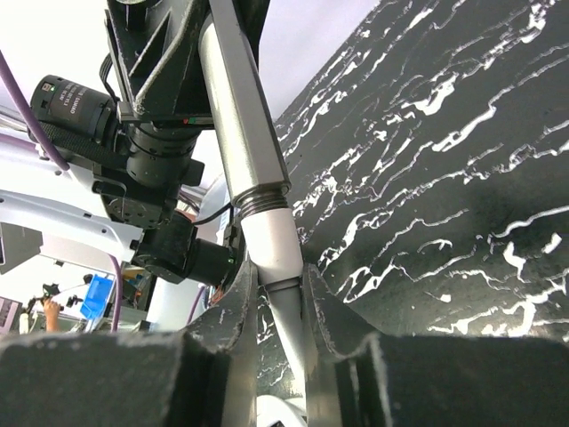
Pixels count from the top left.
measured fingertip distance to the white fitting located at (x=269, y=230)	2.4 centimetres
